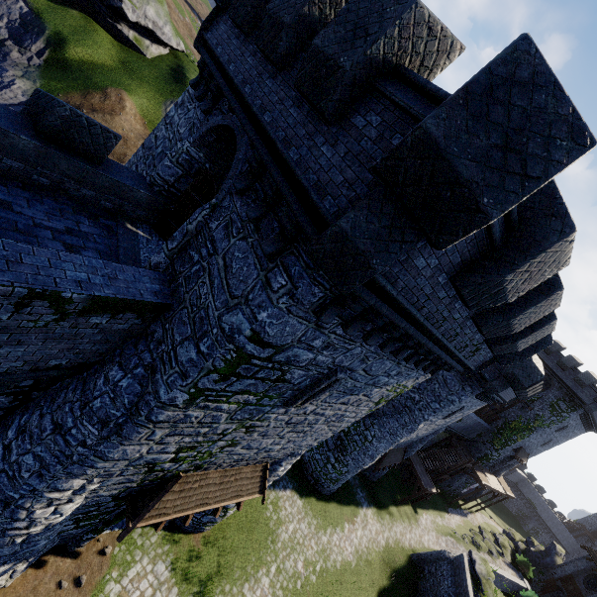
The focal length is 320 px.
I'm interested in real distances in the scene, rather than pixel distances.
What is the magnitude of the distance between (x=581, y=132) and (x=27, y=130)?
9.50 meters

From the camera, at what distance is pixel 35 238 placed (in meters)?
6.54

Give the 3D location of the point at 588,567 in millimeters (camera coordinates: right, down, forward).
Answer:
(32895, 30497, 35609)

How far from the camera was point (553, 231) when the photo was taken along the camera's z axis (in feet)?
15.6

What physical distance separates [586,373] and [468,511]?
24.9m

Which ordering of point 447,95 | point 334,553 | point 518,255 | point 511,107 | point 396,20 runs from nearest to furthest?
point 511,107
point 447,95
point 396,20
point 518,255
point 334,553

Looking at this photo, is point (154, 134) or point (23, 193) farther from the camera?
point (154, 134)

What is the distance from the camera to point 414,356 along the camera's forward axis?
932 centimetres

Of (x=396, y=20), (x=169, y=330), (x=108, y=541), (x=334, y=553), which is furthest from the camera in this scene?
(x=334, y=553)

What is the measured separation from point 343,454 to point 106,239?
21380 mm

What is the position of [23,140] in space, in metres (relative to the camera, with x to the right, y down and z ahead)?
(-5.63, -3.25, 6.55)

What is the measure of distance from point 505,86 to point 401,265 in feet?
7.48

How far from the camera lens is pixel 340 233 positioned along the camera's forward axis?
4.20 meters

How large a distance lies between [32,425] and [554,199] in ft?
37.1

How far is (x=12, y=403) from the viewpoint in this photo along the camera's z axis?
7.92 m

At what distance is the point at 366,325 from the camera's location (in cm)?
682

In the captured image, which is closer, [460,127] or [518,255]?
[460,127]

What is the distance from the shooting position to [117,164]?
28.7ft

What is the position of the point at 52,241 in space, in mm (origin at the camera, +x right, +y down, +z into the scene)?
(-5246, -1229, 6854)

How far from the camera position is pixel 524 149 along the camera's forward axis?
10.8ft

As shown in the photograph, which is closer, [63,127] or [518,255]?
[518,255]

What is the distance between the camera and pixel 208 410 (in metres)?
7.20

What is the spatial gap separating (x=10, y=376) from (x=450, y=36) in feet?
31.1
